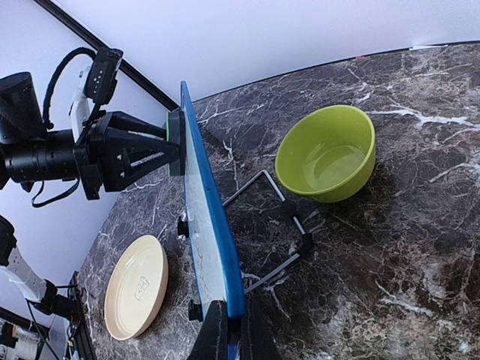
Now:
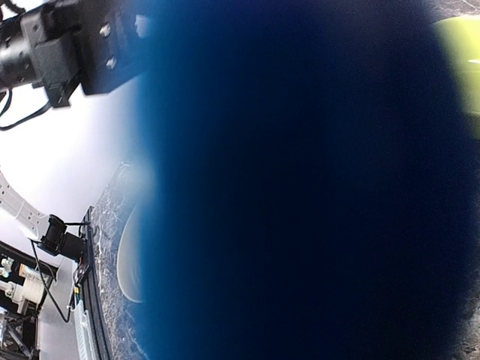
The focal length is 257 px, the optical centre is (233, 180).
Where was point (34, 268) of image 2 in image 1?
[28, 328]
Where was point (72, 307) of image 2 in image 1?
[68, 358]
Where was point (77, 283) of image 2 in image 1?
[71, 338]
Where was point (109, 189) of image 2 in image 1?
[91, 255]
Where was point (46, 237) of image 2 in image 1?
[44, 299]
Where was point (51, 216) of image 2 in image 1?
[45, 281]
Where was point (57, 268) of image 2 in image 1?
[49, 328]
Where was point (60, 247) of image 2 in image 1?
[53, 307]
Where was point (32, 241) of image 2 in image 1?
[29, 303]
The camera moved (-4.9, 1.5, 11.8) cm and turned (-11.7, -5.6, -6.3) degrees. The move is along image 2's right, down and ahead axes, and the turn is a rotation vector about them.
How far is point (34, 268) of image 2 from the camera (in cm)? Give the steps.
In image 1: (28, 328)
Lens distortion: too large to triangulate
Estimated depth ≈ 67.1 cm
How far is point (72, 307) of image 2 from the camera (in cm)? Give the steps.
In image 1: (68, 358)
Lens distortion: too large to triangulate
Estimated depth ≈ 47.5 cm
